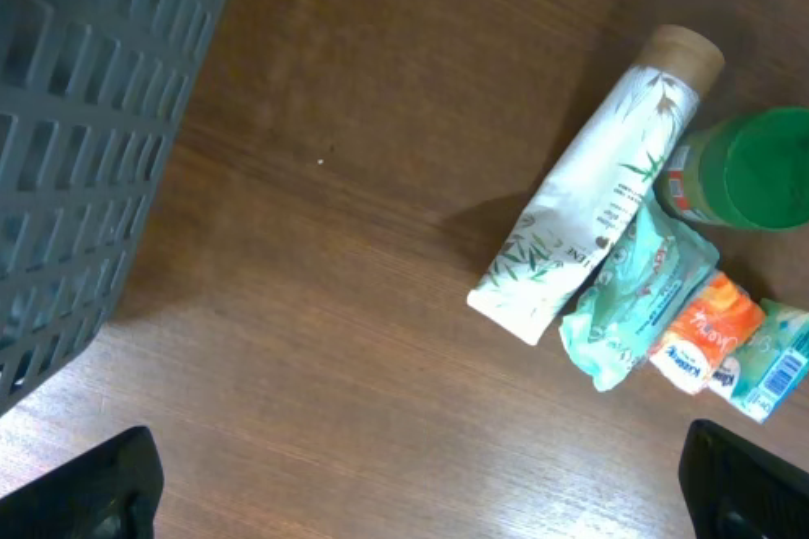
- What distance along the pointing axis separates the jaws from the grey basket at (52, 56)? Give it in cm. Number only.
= 11.3
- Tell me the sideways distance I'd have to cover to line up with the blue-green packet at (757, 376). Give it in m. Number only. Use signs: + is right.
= +0.213
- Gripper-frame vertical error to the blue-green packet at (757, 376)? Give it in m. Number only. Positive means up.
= -0.138
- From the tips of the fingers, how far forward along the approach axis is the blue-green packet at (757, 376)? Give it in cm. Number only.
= 19.9
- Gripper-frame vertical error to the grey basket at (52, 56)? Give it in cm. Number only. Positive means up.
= +5.9
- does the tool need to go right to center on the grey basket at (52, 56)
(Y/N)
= N
